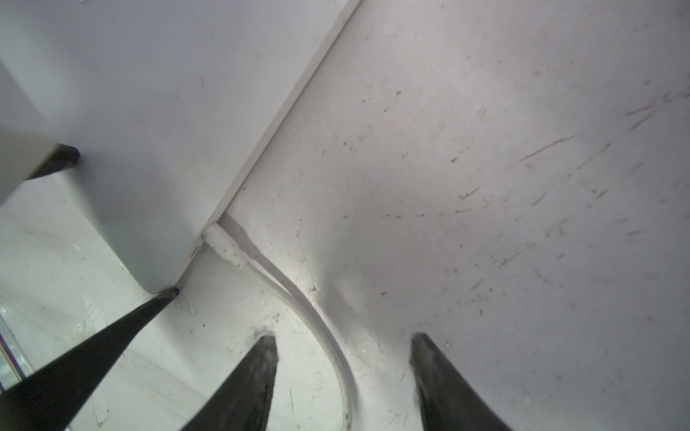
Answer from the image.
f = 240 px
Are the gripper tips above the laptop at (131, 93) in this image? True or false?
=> False
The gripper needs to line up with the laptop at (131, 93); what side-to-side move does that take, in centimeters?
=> Left by 11.8 cm
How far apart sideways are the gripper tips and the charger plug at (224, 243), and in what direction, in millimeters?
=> Left by 66 mm
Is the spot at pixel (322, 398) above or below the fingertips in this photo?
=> Below
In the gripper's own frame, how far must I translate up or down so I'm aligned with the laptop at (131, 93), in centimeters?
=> Up by 8.3 cm
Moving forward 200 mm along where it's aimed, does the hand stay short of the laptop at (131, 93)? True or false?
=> False
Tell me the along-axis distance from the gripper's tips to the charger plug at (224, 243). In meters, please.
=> 0.049 m
